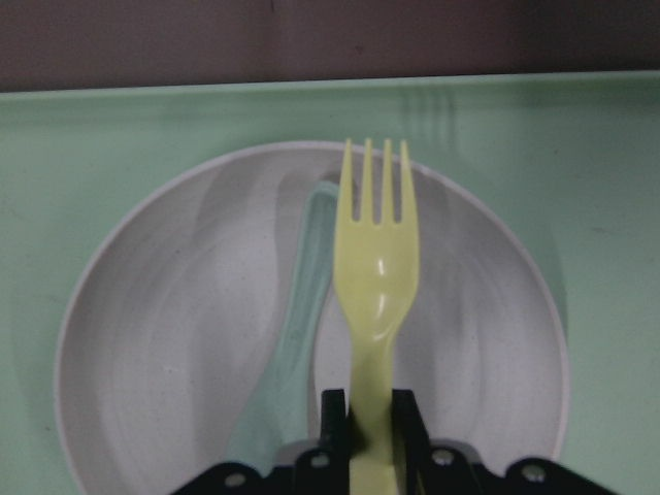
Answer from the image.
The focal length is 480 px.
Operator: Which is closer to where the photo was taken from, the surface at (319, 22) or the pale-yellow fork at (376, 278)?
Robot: The pale-yellow fork at (376, 278) sits closer.
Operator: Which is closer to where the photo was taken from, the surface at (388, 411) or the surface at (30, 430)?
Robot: The surface at (388, 411) sits closer.
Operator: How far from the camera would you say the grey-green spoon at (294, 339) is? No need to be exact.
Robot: Looks like 21 centimeters.
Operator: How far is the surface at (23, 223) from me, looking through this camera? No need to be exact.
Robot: The surface at (23, 223) sits about 20 centimeters away.
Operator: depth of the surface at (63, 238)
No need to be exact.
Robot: 20 centimeters.
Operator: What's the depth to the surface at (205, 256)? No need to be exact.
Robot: It's 20 centimeters away.
